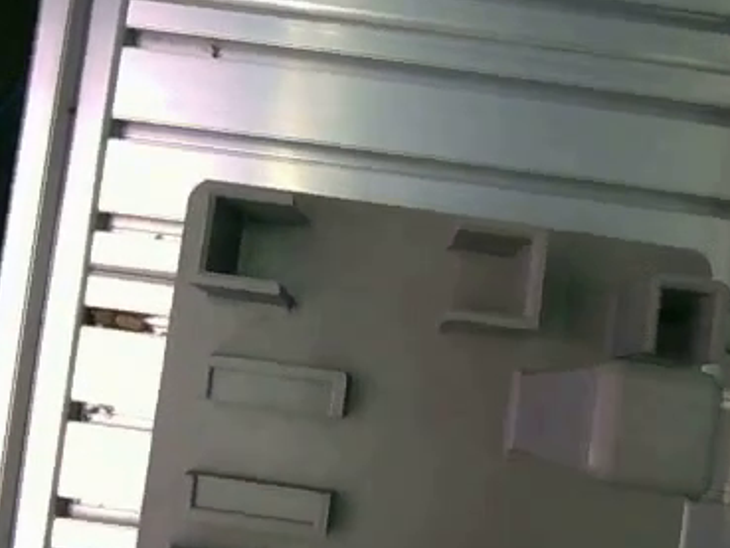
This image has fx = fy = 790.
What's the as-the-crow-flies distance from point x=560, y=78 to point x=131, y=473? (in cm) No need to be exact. Around 24 centimeters.
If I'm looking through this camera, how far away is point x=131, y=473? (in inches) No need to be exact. Close to 12 inches.
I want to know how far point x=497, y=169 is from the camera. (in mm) The depth is 335 millimeters.
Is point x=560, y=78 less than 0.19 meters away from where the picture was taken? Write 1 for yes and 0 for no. 0
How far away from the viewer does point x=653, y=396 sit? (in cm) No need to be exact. Somewhere near 18 centimeters.
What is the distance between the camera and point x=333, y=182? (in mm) Looks like 334 millimeters.
